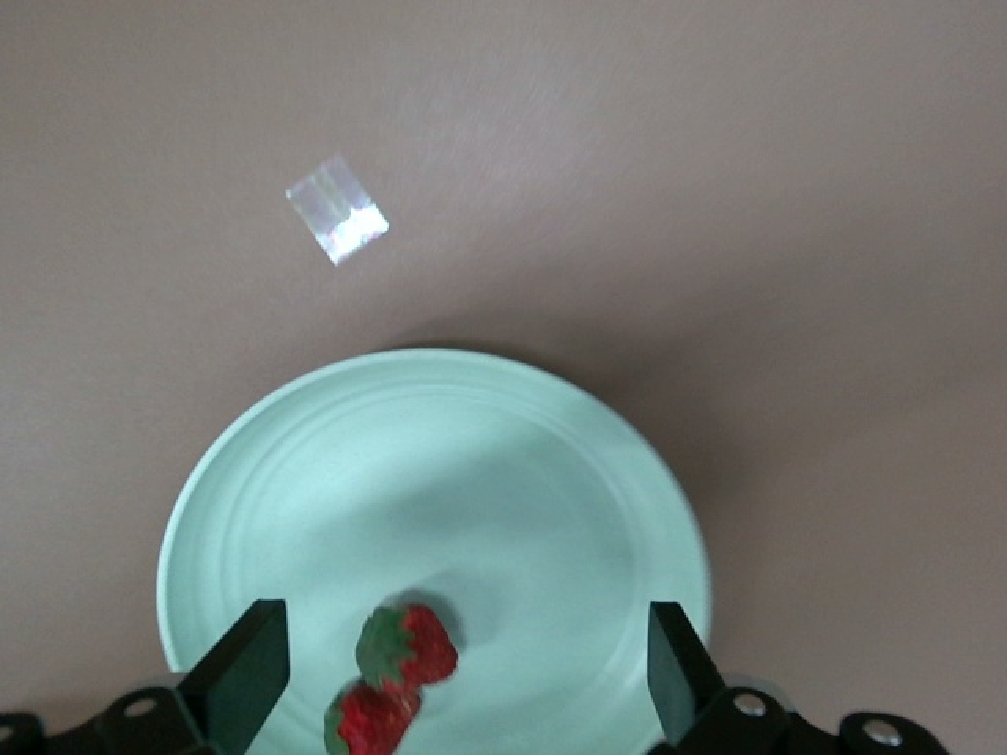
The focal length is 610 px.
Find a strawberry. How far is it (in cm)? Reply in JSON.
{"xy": [406, 651], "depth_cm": 22.4}
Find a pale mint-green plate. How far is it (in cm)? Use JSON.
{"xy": [460, 478], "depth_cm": 23.1}
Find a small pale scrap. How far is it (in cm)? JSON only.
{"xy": [331, 200], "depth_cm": 21.5}
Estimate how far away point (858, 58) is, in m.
0.21
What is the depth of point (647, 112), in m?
0.21
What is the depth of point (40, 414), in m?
0.23
